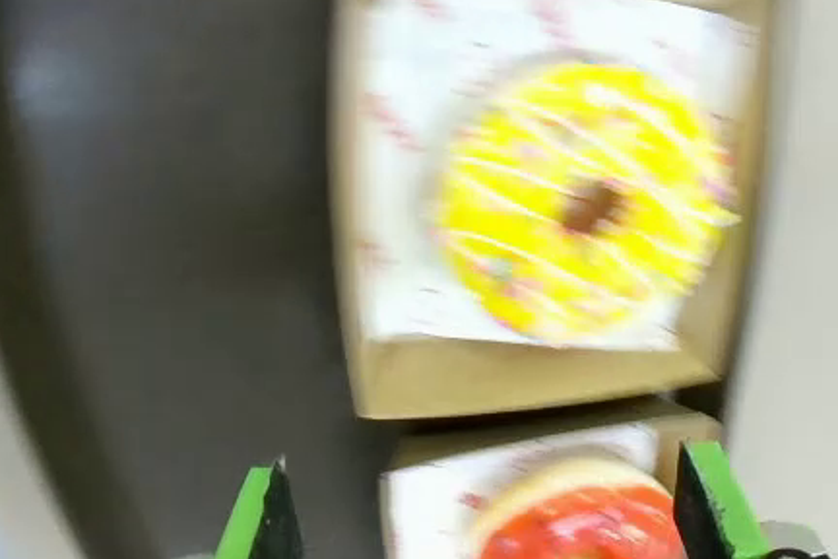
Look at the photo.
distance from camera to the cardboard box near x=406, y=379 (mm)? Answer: Roughly 247 millimetres
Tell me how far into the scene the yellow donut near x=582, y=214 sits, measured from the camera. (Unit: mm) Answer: Roughly 229 millimetres
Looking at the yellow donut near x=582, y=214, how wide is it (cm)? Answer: Roughly 9.9 centimetres
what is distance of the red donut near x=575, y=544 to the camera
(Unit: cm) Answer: Roughly 27.9 centimetres
